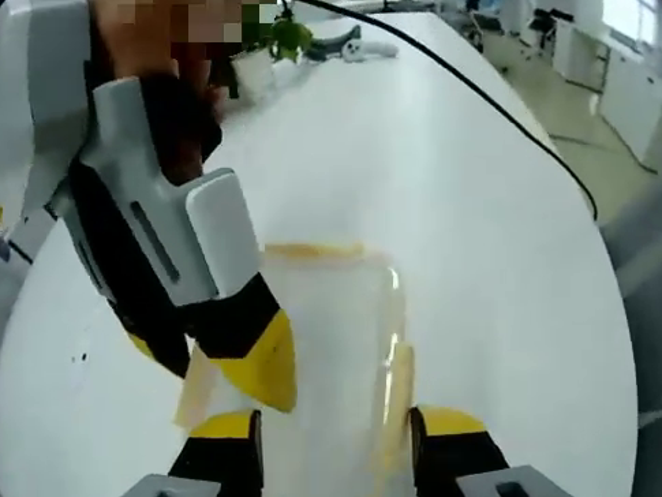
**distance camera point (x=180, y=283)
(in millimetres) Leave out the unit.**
67

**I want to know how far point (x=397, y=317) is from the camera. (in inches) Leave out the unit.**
8.3

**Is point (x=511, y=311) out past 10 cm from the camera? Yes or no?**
Yes.

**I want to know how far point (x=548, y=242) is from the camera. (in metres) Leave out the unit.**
0.215

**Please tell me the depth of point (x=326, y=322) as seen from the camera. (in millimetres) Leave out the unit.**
221

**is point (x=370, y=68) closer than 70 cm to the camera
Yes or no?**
Yes.

